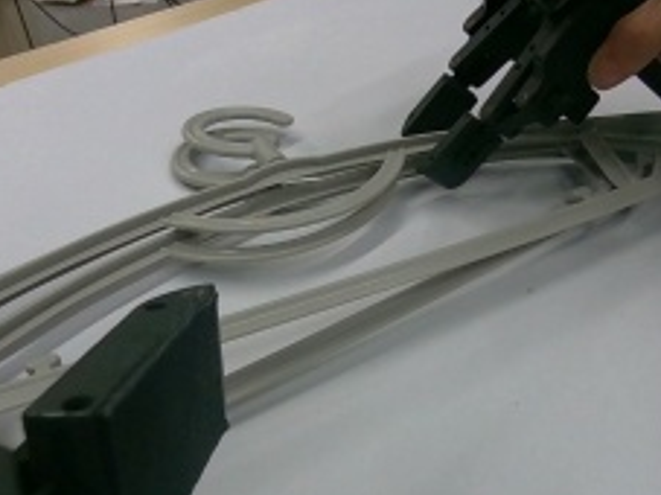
farther from camera: the spot at (394, 365) than the spot at (10, 216)? (Y/N)
N
Report the point-to-point distance between the spot at (464, 10) and the spot at (470, 330).
37.0 centimetres
how far apart the spot at (7, 365) and the spot at (394, 365)
14.5 centimetres
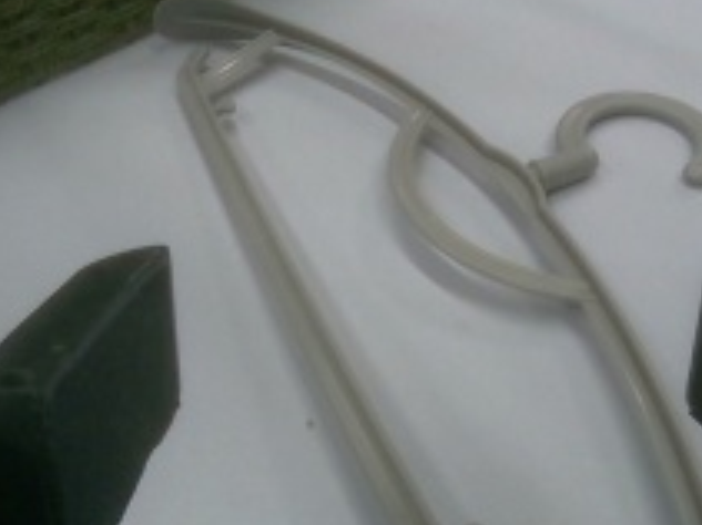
farther from camera: the spot at (347, 101) than the spot at (327, 403)? (Y/N)
Y
Report the point-to-point distance between the spot at (484, 14) and the spot at (337, 224).
16.5 centimetres
how far apart the spot at (234, 380) and the spot at (327, 403)
3.3 centimetres
